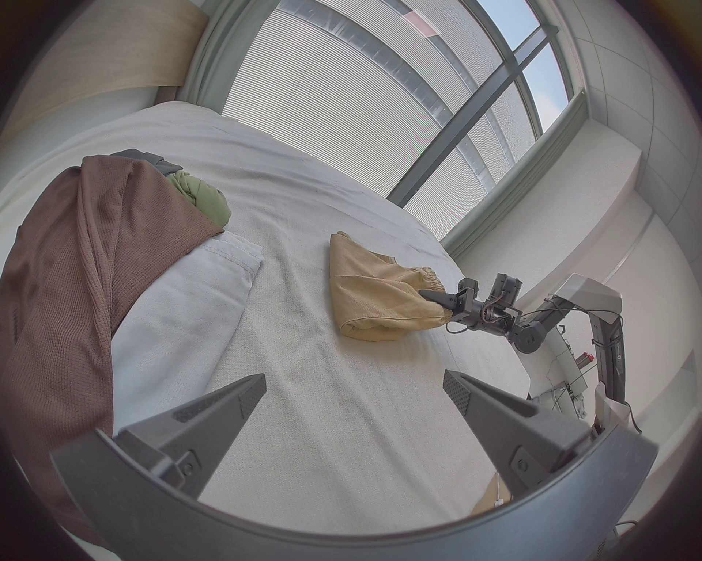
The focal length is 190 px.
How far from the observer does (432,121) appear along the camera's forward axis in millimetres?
1052

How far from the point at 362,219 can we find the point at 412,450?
634 mm

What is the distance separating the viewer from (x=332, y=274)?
31.7 centimetres

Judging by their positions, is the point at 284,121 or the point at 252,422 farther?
the point at 284,121

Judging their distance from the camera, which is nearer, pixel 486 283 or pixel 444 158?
pixel 444 158

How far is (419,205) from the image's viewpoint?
1.489m

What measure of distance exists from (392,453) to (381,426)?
0.038m

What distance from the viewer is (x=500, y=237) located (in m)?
1.633

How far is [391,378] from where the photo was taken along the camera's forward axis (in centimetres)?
26.7

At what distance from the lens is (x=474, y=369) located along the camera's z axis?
422 millimetres

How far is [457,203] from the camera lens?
1.536m

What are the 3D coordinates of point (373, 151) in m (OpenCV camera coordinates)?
(0.157, -0.905, 1.157)

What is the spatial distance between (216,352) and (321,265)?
0.226 m

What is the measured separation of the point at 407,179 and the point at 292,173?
111.2cm

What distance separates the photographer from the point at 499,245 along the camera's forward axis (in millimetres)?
1638

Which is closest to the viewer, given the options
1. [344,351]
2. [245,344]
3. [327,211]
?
[245,344]

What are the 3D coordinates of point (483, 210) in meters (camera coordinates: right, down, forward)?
(1.247, -0.670, 1.498)

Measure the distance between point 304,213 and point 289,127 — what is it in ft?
3.025

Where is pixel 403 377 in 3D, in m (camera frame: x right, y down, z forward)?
(0.086, 0.157, 0.281)

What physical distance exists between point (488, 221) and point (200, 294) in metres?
2.200

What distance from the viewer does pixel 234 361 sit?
0.163 meters

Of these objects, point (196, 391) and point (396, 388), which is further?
point (396, 388)

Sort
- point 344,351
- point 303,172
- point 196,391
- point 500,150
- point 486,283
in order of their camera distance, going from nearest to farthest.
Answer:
point 196,391 < point 344,351 < point 303,172 < point 500,150 < point 486,283
